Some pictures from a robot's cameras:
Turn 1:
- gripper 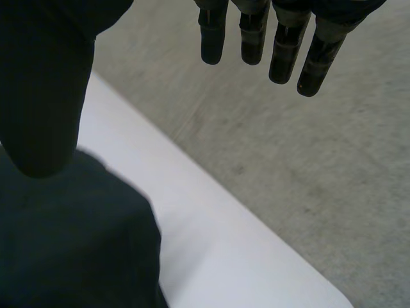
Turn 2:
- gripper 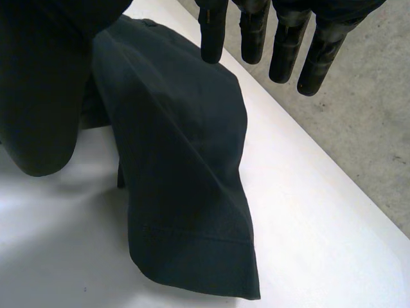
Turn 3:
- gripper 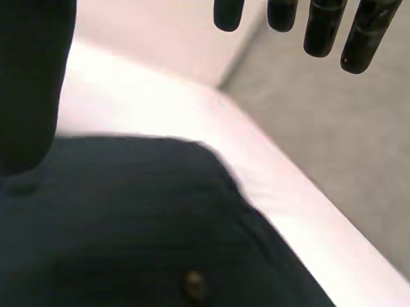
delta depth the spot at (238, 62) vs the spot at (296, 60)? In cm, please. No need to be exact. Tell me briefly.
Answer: Estimated 15 cm.
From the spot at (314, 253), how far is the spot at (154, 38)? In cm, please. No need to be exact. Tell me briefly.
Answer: Close to 58 cm.
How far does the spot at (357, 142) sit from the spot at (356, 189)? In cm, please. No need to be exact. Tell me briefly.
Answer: That's roughly 9 cm.
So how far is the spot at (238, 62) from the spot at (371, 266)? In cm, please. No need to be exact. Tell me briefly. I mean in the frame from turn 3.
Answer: 61 cm or so.
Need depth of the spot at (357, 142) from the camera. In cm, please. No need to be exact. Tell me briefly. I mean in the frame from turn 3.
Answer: Roughly 61 cm.
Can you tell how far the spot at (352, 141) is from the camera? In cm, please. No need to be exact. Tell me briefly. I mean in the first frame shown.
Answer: The spot at (352, 141) sits about 59 cm away.
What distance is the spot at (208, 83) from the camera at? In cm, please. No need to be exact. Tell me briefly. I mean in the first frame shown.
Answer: Roughly 70 cm.
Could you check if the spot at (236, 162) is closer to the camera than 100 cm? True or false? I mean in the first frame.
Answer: True.
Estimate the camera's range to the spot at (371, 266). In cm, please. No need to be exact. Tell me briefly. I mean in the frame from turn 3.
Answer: Roughly 49 cm from the viewpoint.
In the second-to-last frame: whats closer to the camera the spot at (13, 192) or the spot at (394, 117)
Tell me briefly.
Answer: the spot at (13, 192)
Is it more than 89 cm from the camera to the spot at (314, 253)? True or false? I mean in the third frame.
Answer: False.
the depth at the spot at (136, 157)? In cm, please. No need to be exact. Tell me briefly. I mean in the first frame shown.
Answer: 57 cm, roughly.
